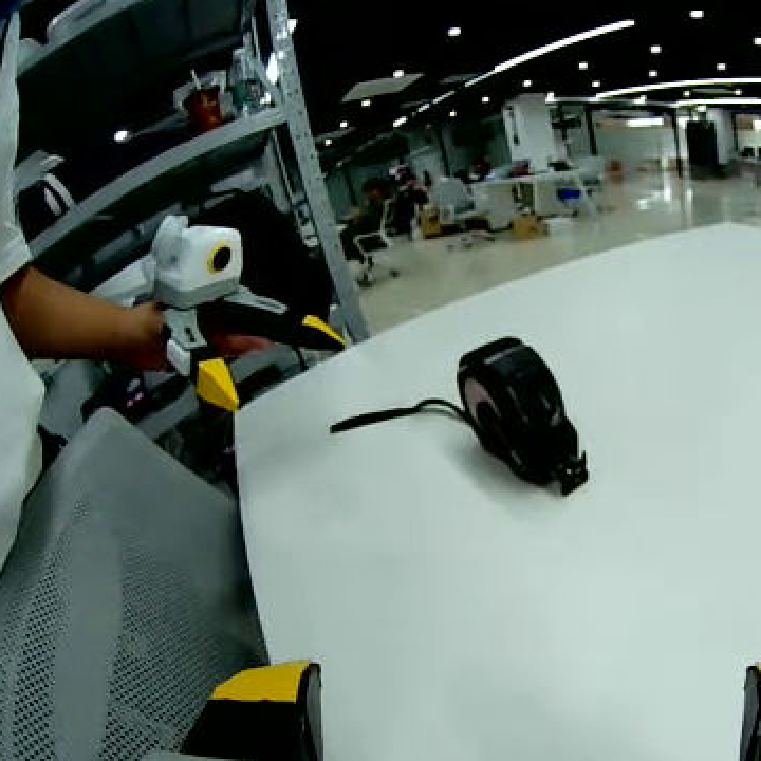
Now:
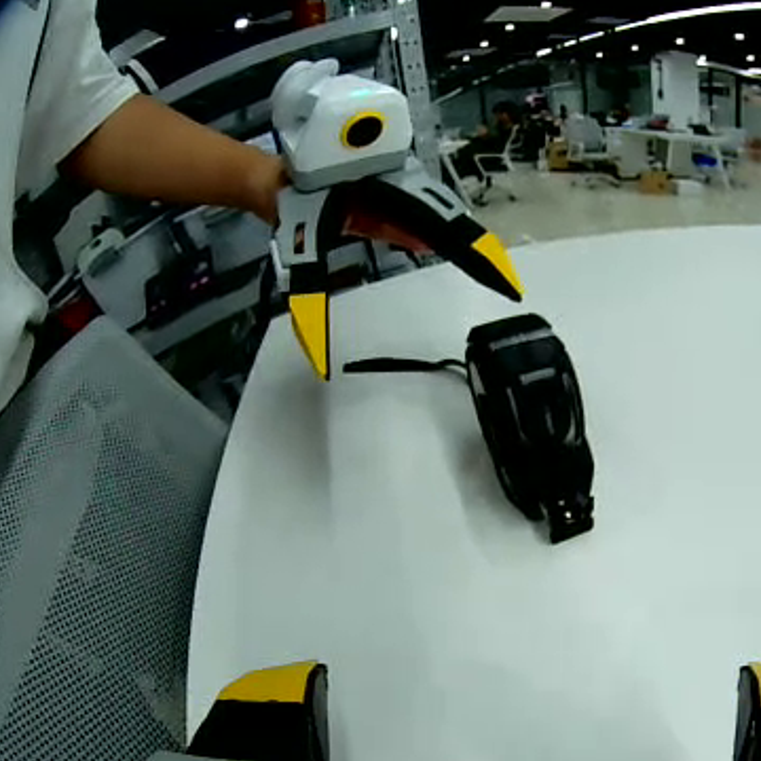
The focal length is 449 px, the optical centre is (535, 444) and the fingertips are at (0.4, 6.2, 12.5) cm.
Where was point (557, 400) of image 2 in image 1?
[546, 386]
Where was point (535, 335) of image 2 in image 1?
[515, 348]
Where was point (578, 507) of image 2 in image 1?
[574, 464]
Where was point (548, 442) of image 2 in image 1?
[543, 423]
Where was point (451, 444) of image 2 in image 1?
[453, 457]
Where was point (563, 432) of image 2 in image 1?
[551, 415]
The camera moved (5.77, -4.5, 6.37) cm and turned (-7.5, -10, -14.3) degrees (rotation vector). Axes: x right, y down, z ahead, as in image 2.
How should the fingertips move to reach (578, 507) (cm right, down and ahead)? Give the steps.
Match in image 1: (574, 464)
Lens distortion: small
With the camera's turn undone = (574, 464) rotated by (7.5, 10, 14.3) degrees = (655, 425)
Parallax in y = 425 − 507 = -82 px
Pixels from centre = 425 − 444 = -19 px
Depth = (focal length × move down − pixels from centre × move ahead) ÷ parallax = (449 × (-4.5) − (-19) × 6.37) ÷ (-82) = (-2020.5 − (-121.03)) ÷ (-82) = -1899.47 ÷ (-82) = 23.2 cm
Right of the camera = (x − centre x) × depth ÷ focal length = (578 − 535) × 23.2 ÷ 449 = 2.2 cm
Down from the camera = (y − centre y) × depth ÷ focal length = (507 − 444) × 23.2 ÷ 449 = 3.3 cm
Offset = (right, down, depth) − fingertips = (2.2, 3.3, 23.2) − (0.4, 6.2, 12.5) = (1.8, -2.9, 10.7) cm
Would the fingertips close on that exact spot? no
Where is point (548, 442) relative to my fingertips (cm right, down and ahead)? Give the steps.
Match in image 1: (543, 423)
Lens distortion: small
With the camera's turn undone = (543, 423) rotated by (7.5, 10, 14.3) degrees = (635, 376)
Parallax in x = 635 − 548 = 87 px
Pixels from centre = 635 − 535 = 100 px
Depth = (focal length × move right − pixels from centre × move ahead) ÷ parallax = (449 × 5.77 − 100 × 6.37) ÷ 87 = (2590.73 − 637) ÷ 87 = 1953.73 ÷ 87 = 22.5 cm
Right of the camera = (x − centre x) × depth ÷ focal length = (548 − 535) × 22.5 ÷ 449 = 0.7 cm
Down from the camera = (y − centre y) × depth ÷ focal length = (442 − 444) × 22.5 ÷ 449 = -0.1 cm
Offset = (right, down, depth) − fingertips = (0.7, -0.1, 22.5) − (0.4, 6.2, 12.5) = (0.3, -6.3, 10.0) cm
Would the fingertips close on that exact spot? no
